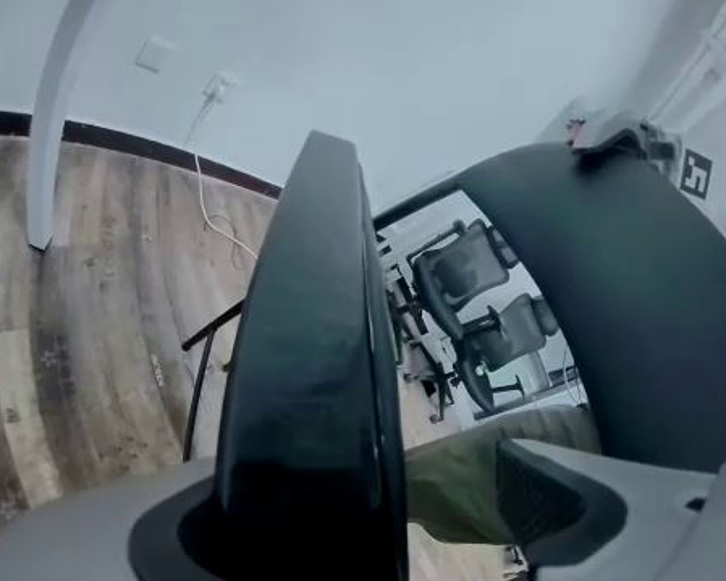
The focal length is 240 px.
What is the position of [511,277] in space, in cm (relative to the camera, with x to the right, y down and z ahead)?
(121.3, -13.9, 180.4)

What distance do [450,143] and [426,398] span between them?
183.5cm

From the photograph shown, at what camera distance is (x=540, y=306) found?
1.63 metres

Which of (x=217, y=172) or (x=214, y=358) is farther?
(x=217, y=172)

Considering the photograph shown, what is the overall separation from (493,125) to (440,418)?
6.930ft

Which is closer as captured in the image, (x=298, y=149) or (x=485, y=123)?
(x=298, y=149)

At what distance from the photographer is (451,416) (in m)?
1.95

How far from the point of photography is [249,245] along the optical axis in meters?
1.05

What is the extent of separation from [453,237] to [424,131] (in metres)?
0.73

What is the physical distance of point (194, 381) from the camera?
0.60 m

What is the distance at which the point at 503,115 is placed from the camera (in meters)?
1.32

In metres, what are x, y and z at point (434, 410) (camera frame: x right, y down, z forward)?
(0.555, 0.941, 1.718)

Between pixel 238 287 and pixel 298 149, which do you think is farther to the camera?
pixel 298 149

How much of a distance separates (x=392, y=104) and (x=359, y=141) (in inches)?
9.90

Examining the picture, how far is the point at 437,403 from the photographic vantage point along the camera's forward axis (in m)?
1.82

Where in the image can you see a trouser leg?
(468, 481)

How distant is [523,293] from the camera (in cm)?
165.6

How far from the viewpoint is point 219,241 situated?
3.025 ft
